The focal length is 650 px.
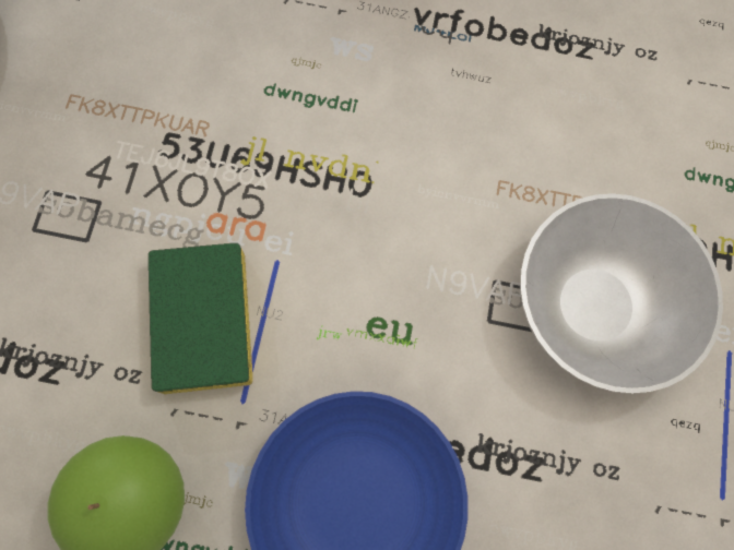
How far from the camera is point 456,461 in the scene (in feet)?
1.32

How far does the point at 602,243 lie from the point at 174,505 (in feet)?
1.07

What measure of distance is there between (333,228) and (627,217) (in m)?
0.20

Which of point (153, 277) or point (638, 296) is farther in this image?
point (638, 296)

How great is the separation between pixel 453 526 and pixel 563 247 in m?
0.20

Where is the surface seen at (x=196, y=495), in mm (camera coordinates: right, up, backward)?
(-108, -140, -416)

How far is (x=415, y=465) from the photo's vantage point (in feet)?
1.38

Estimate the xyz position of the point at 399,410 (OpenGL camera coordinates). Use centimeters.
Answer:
(2.0, -8.6, -41.4)

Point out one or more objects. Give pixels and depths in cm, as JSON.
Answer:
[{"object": "sponge", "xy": [199, 319], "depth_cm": 42.0}, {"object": "bowl", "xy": [622, 294], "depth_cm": 45.6}]

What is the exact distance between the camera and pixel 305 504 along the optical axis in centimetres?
41.3

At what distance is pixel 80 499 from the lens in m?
0.35

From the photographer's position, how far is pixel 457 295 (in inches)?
17.95

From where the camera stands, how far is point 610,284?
0.46 meters

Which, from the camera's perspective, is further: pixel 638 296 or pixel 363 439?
pixel 638 296

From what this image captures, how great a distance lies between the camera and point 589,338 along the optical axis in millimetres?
447

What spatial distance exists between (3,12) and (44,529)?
14.83 inches

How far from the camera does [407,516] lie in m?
0.41
